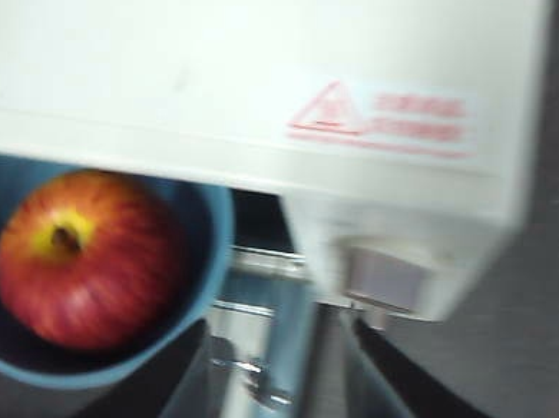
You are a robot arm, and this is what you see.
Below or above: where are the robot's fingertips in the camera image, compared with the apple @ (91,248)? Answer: Below
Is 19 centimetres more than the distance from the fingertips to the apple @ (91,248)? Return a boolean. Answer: True
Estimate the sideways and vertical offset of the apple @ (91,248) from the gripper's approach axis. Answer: Left by 7.3 centimetres, down by 3.0 centimetres
